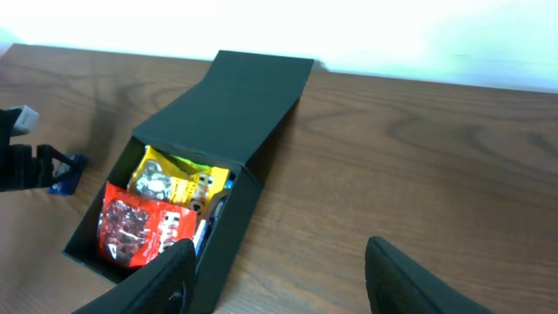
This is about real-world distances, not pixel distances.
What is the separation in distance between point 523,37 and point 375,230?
1.007 feet

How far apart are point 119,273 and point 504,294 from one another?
44.0 cm

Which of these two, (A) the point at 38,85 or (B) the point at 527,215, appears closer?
(B) the point at 527,215

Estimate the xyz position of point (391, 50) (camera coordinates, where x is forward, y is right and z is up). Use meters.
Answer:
(0.435, 0.179, 0.163)

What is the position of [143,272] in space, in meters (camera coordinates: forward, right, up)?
(0.070, -0.033, -0.029)

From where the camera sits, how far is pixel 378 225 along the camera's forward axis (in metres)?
0.354

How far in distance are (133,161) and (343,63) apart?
14.99 inches

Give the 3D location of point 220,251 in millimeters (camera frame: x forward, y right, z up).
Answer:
(347, -69, -118)

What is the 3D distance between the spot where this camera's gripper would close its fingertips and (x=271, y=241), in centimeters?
29.6

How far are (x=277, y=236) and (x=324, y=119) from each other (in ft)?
0.621

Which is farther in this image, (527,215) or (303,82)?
(303,82)

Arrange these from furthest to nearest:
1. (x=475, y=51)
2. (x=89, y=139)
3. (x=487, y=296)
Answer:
(x=89, y=139) > (x=475, y=51) > (x=487, y=296)

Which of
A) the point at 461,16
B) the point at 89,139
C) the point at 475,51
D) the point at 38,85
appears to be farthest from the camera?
the point at 38,85

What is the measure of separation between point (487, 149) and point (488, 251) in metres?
0.128

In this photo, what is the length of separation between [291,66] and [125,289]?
1.565ft

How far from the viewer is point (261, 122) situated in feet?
1.353

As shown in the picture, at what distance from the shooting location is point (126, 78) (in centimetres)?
61.0

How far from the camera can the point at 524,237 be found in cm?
31.0

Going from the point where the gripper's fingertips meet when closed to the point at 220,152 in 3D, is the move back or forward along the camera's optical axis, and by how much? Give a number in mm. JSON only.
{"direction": "forward", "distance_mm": 273}

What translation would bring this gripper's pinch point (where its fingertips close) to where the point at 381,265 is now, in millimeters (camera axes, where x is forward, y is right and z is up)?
(-17, 29, 5)

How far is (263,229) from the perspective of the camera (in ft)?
1.278

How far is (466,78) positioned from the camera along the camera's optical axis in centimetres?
43.1

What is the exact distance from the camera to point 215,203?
1.183 feet

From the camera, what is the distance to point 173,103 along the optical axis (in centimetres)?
47.8

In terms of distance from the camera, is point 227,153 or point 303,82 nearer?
point 227,153

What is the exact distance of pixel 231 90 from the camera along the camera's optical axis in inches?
19.49

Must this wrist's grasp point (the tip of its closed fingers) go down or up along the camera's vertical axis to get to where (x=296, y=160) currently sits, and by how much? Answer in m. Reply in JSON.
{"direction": "up", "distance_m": 0.028}
